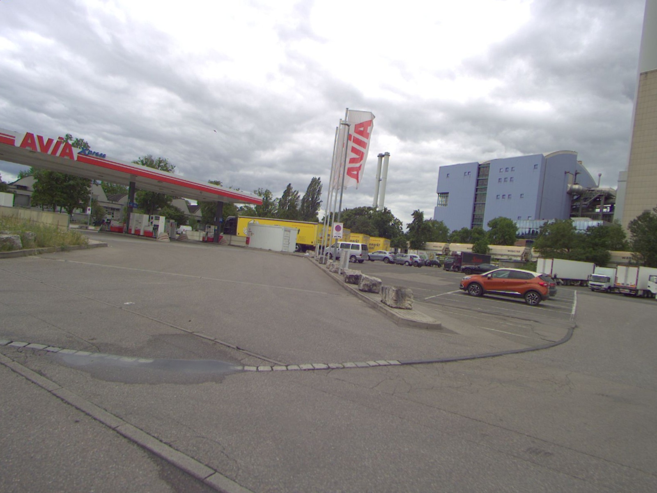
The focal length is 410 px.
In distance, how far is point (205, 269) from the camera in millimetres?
15729

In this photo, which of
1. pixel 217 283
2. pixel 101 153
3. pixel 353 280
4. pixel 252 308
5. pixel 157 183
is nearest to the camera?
pixel 252 308

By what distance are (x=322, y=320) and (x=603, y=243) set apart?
86962mm

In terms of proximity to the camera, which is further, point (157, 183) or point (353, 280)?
point (157, 183)

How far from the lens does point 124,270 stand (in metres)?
12.0

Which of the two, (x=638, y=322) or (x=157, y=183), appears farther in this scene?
(x=157, y=183)

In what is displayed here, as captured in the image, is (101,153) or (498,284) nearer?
(498,284)

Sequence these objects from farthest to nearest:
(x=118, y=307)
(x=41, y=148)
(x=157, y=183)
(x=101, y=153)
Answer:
1. (x=157, y=183)
2. (x=101, y=153)
3. (x=41, y=148)
4. (x=118, y=307)

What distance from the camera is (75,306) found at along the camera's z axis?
6880 mm

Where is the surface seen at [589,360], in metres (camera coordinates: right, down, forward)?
(4.82, 2.03, 7.48)

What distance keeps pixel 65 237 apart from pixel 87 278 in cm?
692

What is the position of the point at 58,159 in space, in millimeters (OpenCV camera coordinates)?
(-18749, -5822, 28104)

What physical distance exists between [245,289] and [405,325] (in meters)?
5.06

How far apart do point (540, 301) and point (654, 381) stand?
13226 millimetres

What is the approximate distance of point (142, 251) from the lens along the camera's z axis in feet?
65.1

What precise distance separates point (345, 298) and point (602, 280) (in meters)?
60.0

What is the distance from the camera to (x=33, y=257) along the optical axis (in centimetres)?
1213

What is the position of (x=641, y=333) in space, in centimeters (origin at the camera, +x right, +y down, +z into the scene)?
(1081, 289, 1407)

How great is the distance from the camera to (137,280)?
1053cm

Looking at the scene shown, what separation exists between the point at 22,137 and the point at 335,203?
1928cm

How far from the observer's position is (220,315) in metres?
7.49

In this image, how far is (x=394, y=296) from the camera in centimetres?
1060

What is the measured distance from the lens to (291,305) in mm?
9790
